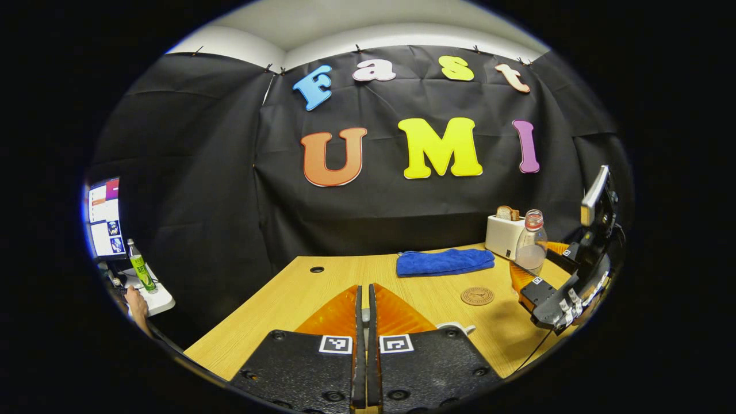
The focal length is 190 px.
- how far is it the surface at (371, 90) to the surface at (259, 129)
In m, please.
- Just about 0.618 meters.
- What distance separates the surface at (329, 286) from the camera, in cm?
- The camera is 48.1 centimeters from the surface at (329, 286).
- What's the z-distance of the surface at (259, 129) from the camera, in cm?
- Somewhere near 76.7 centimeters.
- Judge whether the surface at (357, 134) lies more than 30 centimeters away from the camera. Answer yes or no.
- Yes.
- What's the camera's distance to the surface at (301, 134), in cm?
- Maybe 77.2 centimeters.
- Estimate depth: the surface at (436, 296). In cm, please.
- About 38.7 centimeters.
